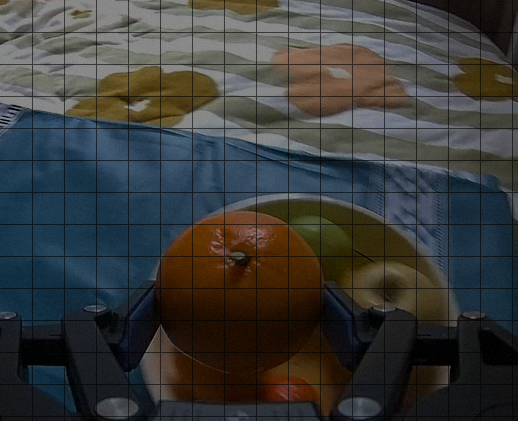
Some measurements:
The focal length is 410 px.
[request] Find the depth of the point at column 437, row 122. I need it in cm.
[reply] 74.5
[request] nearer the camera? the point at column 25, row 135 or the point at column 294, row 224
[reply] point at column 294, row 224
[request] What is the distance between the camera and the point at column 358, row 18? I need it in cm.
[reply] 99.4
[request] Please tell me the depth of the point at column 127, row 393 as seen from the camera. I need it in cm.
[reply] 6.3
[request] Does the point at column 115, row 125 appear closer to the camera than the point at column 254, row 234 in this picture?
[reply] No
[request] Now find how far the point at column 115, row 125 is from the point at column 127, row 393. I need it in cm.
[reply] 38.8
